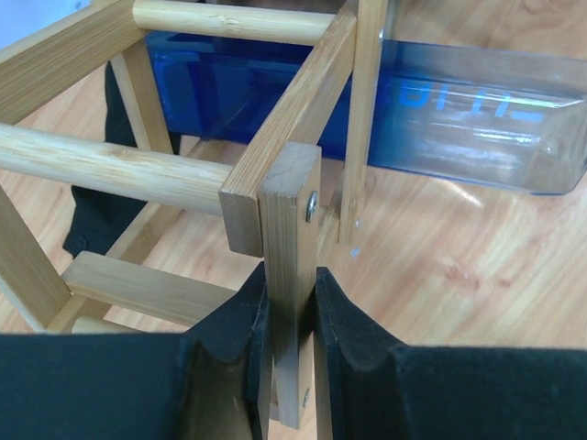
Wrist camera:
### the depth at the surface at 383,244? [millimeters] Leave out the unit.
309

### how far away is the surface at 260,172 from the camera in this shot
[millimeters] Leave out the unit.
92

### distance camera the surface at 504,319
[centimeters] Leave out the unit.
29

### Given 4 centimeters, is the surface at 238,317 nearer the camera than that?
no

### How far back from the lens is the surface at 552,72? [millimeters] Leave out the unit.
215

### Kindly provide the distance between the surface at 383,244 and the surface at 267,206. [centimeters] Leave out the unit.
23

